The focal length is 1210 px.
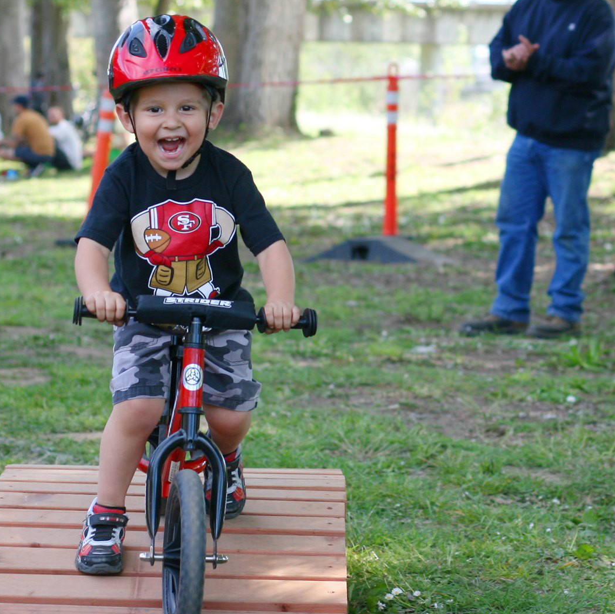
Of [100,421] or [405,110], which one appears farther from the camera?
[405,110]

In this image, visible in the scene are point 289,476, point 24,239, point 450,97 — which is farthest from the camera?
point 450,97

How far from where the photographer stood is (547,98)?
725 centimetres

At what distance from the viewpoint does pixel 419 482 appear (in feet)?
15.6

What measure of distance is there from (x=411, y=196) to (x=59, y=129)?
8.22m

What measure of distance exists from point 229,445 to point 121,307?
2.38ft

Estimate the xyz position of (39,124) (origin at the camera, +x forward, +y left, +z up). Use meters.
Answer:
(20.67, 4.61, 3.14)

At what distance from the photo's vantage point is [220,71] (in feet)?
10.9

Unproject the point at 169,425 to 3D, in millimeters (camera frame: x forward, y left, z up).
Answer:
(3360, 385, -330)

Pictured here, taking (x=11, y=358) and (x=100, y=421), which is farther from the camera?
(x=11, y=358)

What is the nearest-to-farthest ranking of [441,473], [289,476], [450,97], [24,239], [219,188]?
[219,188] → [289,476] → [441,473] → [24,239] → [450,97]

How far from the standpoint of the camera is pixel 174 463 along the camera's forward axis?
3.24 meters

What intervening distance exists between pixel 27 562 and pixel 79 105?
1408 inches

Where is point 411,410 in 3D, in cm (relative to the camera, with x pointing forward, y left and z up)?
(595, -51, -51)

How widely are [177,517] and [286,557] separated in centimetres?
49

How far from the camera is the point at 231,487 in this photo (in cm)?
375

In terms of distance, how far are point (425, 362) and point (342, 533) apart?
3447 millimetres

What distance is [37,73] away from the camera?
29444 mm

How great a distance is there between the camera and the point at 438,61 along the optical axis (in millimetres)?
36977

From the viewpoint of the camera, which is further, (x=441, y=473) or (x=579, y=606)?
(x=441, y=473)

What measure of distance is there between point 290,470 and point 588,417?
208 centimetres

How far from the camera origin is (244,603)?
3234 mm

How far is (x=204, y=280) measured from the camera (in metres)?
3.46
